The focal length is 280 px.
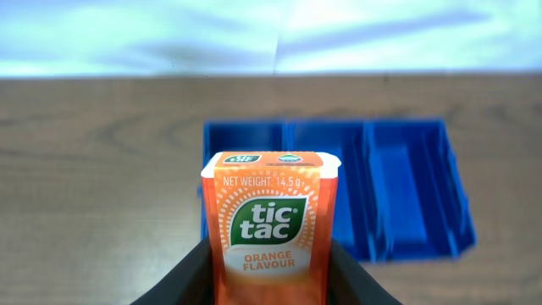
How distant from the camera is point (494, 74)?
467 millimetres

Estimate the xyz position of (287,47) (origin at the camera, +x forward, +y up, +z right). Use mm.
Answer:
(391, 151, 32)

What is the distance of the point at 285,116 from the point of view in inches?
16.77

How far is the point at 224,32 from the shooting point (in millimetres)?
357

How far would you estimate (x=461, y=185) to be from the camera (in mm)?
311

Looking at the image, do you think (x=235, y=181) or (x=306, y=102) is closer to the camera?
(x=235, y=181)

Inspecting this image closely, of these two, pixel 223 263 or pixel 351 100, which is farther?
pixel 351 100

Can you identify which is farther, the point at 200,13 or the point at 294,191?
the point at 200,13

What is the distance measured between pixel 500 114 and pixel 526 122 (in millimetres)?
42

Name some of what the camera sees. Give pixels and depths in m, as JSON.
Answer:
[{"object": "orange mint box", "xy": [273, 229], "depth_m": 0.079}, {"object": "tray", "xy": [398, 186], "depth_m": 0.385}]

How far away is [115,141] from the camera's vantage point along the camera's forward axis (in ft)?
1.30

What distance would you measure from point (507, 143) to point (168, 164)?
20.34 inches

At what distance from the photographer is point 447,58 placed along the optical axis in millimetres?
434

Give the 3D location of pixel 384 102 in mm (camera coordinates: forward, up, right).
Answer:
(435, 80, 189)

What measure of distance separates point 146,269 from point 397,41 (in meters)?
0.46

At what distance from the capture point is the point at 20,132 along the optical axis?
39.1cm

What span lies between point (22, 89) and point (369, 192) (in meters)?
0.52

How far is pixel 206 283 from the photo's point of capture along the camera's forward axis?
0.266 feet
